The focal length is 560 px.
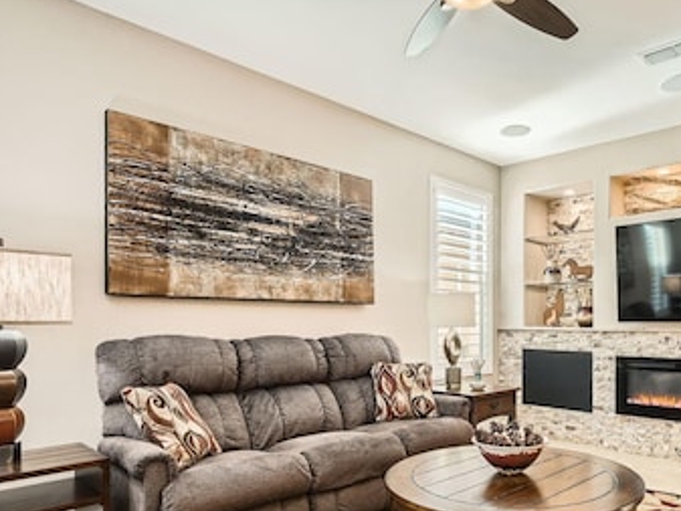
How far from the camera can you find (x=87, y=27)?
145 inches

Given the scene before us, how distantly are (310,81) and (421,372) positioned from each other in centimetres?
230

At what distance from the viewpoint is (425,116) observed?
4893 mm

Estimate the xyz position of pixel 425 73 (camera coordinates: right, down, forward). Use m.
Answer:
(0.64, -1.27, 4.09)

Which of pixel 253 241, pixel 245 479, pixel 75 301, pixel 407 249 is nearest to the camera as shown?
pixel 245 479

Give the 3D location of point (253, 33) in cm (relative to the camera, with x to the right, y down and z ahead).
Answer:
(-48, -134, 378)

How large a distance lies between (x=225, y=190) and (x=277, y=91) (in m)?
0.93

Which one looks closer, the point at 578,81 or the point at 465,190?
the point at 578,81

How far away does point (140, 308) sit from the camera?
3702 millimetres

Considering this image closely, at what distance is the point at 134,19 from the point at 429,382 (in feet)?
9.68

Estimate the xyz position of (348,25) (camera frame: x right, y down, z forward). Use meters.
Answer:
(0.09, -1.36, 3.57)

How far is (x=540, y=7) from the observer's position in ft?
8.43

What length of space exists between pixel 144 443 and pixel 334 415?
4.24ft

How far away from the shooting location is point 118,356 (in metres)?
3.20

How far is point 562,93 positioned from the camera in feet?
13.8

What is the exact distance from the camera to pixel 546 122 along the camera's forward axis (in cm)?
482

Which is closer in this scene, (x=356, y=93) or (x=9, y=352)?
(x=9, y=352)

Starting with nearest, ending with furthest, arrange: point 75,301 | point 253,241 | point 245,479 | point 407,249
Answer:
point 245,479 → point 75,301 → point 253,241 → point 407,249

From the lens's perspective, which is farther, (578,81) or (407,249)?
(407,249)

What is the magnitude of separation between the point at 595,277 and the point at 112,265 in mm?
4085

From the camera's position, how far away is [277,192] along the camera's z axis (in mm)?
4300

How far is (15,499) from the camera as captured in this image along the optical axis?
2591 mm

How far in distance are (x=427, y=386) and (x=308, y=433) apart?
965 millimetres
